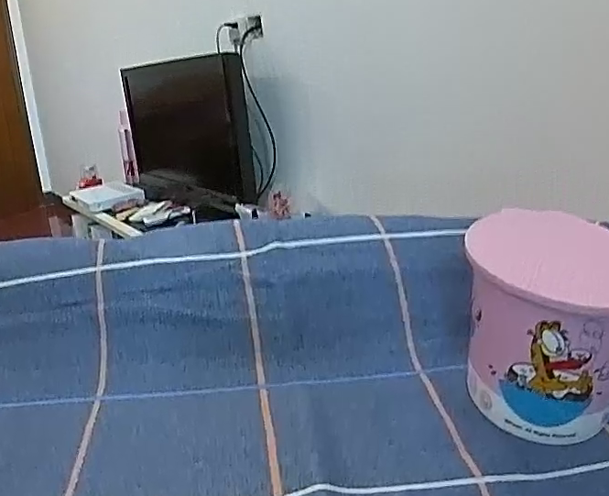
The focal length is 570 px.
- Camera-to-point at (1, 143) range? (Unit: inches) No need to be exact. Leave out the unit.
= 151
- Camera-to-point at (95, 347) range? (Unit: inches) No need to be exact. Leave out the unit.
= 12
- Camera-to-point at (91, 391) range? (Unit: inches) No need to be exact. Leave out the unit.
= 11
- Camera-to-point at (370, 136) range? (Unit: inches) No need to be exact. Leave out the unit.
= 53
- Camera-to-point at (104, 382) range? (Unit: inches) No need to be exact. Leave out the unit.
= 11
